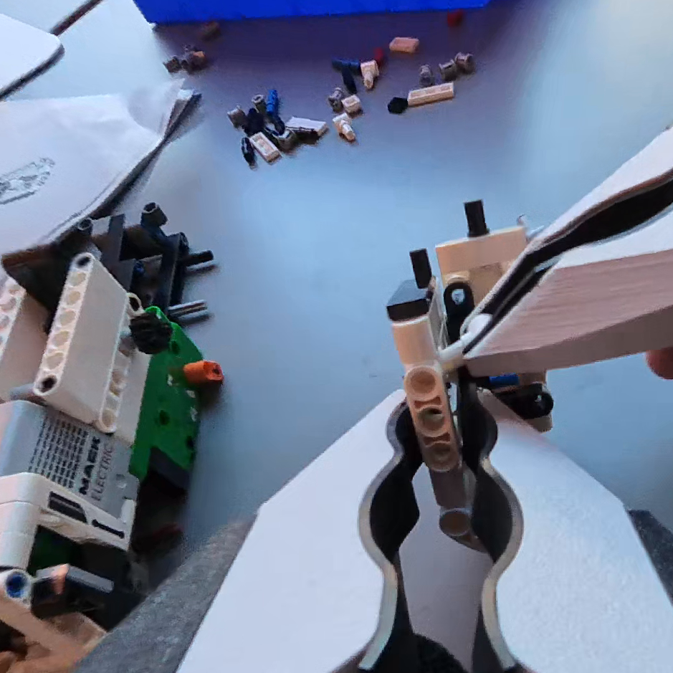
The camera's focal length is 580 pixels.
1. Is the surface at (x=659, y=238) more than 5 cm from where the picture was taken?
Yes
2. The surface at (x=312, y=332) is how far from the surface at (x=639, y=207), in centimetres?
15.3 cm
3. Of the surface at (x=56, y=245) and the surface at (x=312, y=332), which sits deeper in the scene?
The surface at (x=312, y=332)
